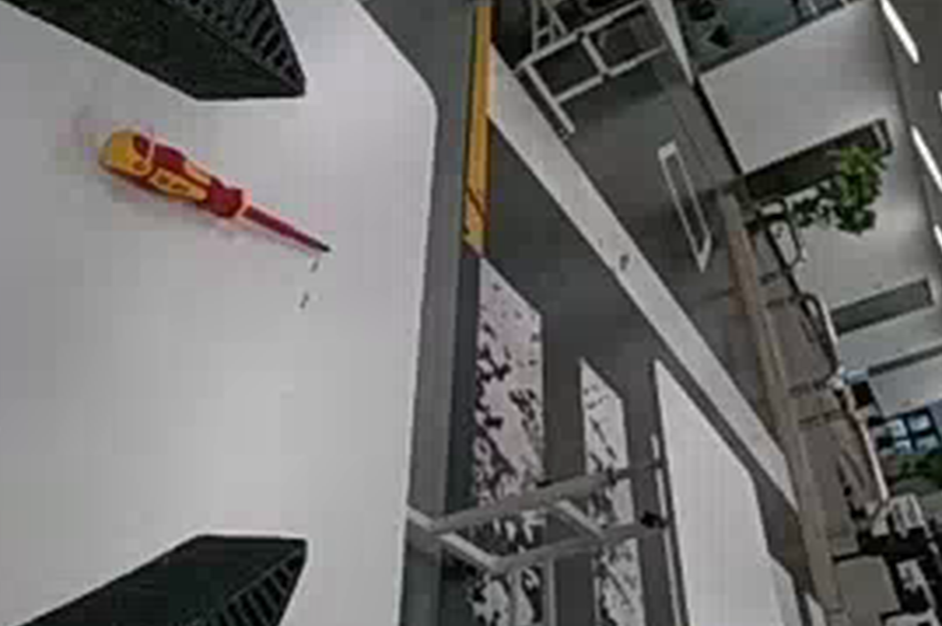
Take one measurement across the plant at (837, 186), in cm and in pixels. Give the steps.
True size: about 92.0 cm
Edges: (832, 226), (843, 147)
Apparent size = sqrt((843 - 832)^2 + (226 - 147)^2) = 80 px
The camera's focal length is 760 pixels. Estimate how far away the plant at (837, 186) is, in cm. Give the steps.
Distance = focal length * true size / apparent size = 760 * 92.0 / 80 = 874.0 cm
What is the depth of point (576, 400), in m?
2.924
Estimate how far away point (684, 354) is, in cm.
464.6
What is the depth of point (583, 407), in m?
2.944
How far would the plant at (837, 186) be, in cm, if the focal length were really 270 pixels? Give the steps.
Distance = focal length * true size / apparent size = 270 * 92.0 / 80 = 310.5 cm
